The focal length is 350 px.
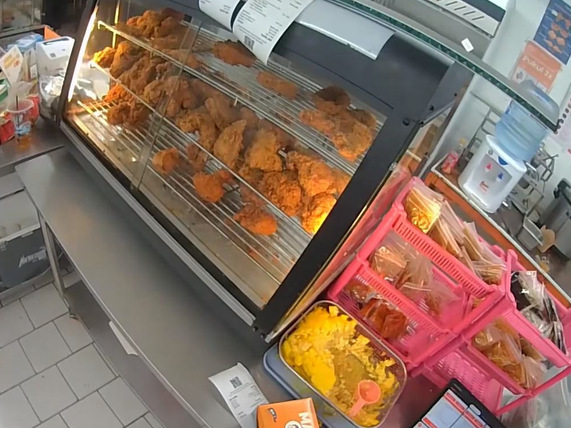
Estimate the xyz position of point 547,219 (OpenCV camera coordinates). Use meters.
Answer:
(1.886, 0.026, 2.001)

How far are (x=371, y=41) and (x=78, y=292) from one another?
59.89 inches

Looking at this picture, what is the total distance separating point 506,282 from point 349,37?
547 millimetres

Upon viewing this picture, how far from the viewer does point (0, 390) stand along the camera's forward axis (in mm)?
1009

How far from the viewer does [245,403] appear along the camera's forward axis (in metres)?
0.622

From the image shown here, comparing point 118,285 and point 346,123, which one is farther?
point 118,285

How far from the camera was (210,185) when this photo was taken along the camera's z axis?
0.754 meters

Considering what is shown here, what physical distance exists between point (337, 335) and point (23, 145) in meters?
1.125

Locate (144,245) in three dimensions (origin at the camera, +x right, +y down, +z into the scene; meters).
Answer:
(-0.341, 0.077, 0.806)

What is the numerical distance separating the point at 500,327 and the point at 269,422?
1.823 feet

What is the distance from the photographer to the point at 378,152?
47.0cm

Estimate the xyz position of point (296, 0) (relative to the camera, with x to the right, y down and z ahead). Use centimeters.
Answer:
(2.8, -32.9, 47.6)

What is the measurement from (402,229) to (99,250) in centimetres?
74.4

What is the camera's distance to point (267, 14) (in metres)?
0.479

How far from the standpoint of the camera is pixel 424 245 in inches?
25.65

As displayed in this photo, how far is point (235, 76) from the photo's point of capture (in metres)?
0.753

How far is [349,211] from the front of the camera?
526 millimetres

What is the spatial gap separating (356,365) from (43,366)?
1321 mm

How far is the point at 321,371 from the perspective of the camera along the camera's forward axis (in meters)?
0.658
